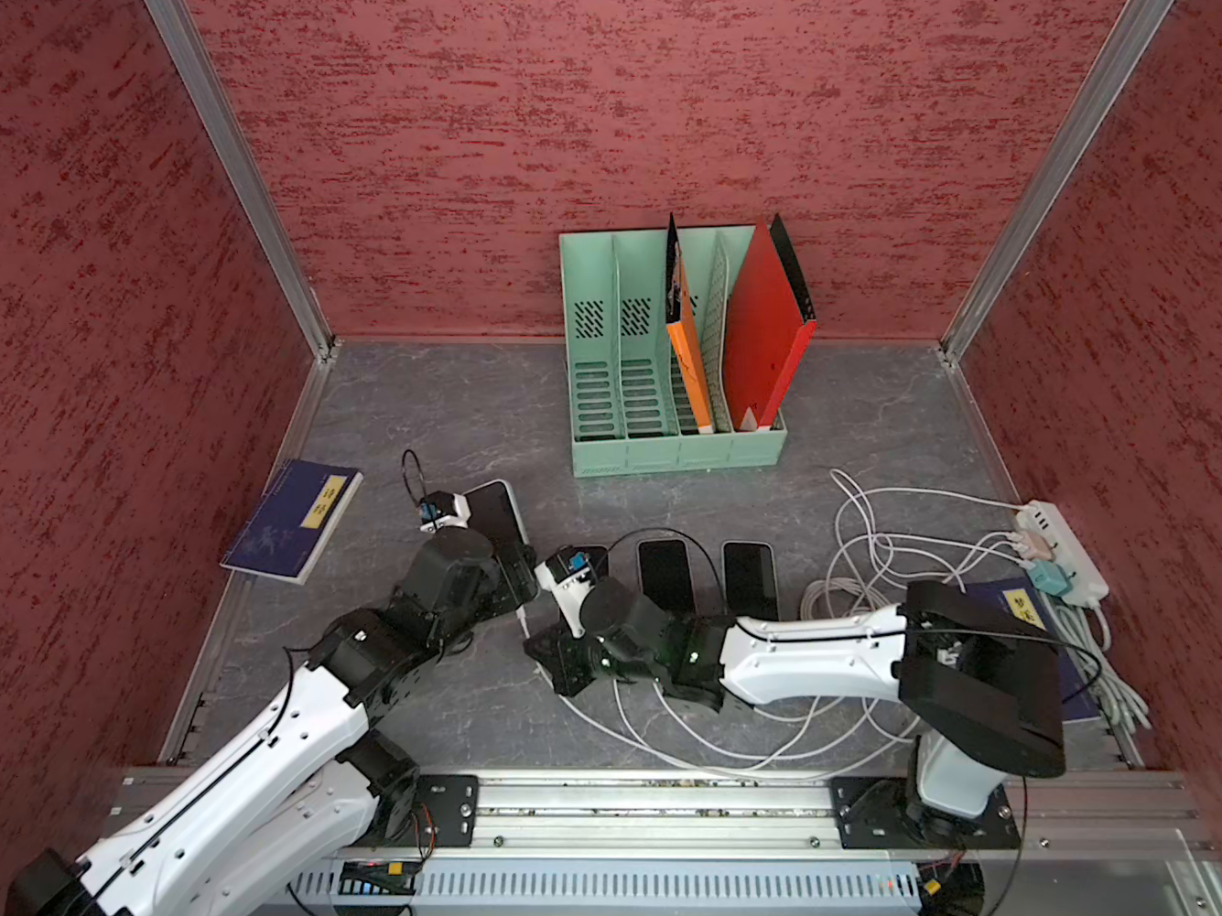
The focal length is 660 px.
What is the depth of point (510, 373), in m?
1.19
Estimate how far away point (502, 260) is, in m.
1.13
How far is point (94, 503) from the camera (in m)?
0.72
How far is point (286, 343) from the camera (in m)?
1.15
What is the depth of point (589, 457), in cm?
100.2
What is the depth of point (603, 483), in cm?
104.0
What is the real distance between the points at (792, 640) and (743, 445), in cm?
48.3
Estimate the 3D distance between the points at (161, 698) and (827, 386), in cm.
109.1
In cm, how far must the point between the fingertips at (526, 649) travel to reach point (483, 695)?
10.7
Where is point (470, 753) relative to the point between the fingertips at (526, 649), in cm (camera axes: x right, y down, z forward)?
-6.8, 12.6, 0.1
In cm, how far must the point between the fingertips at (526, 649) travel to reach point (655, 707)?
18.4
